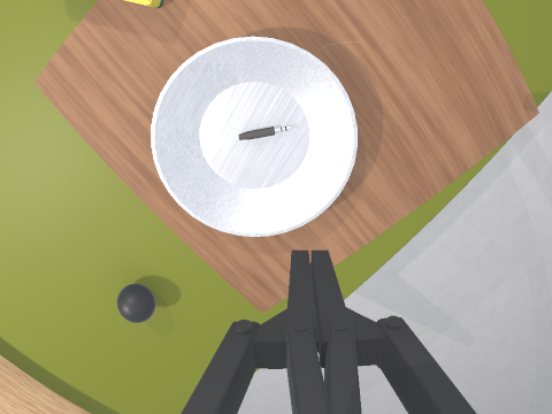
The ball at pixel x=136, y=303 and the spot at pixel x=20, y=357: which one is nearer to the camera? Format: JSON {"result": "ball at pixel x=136, y=303"}
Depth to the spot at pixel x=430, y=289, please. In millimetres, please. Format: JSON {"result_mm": 1445}
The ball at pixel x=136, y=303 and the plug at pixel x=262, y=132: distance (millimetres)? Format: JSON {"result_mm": 197}
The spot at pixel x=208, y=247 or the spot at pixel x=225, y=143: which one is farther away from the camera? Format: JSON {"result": "spot at pixel x=208, y=247"}
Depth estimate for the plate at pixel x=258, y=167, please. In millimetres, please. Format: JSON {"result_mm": 298}
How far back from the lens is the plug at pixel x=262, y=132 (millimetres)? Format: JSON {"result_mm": 279}
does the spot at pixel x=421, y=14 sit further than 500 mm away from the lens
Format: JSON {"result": false}
